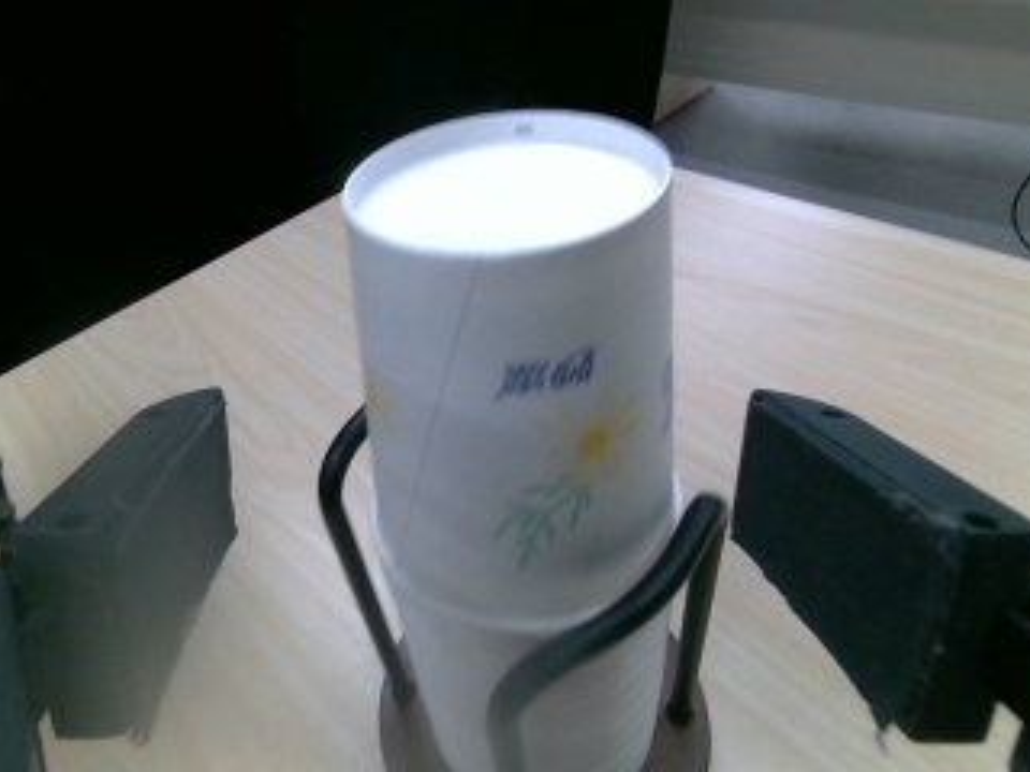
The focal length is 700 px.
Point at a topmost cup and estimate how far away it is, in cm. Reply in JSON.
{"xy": [510, 204], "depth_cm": 10.9}
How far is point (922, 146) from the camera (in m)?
1.696
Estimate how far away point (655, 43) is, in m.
1.350
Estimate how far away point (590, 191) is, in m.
0.110
